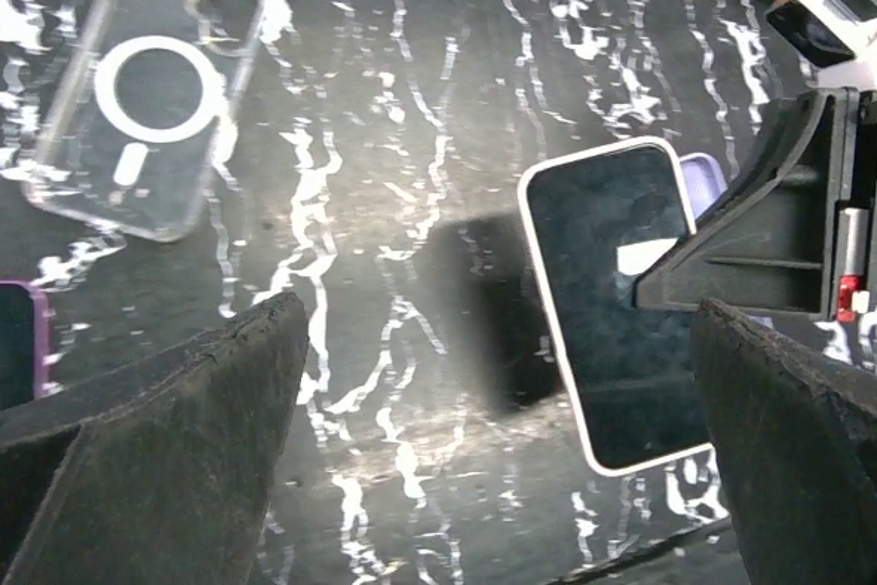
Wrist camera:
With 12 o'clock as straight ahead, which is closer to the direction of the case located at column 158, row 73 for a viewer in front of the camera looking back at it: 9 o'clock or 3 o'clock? 3 o'clock
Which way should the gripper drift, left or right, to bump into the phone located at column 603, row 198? right
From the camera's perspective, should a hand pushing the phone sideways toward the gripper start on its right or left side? right
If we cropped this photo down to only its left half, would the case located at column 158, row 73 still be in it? yes
